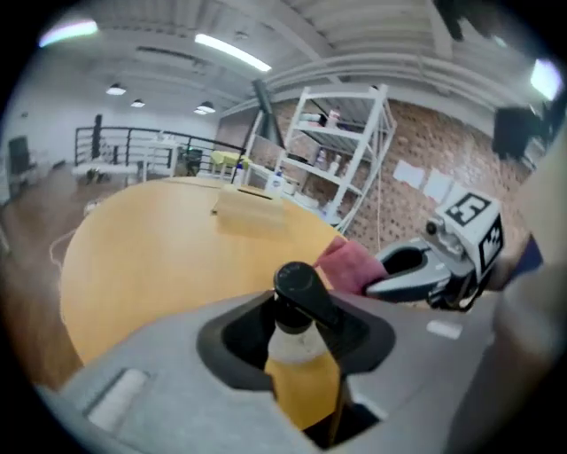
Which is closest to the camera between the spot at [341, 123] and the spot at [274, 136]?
spot at [274, 136]
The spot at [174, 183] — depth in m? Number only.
0.47
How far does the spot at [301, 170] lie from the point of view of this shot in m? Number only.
2.08
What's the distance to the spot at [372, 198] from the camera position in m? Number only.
1.38
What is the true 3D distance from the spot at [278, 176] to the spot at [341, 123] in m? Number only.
1.61
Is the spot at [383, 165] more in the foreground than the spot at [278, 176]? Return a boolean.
False
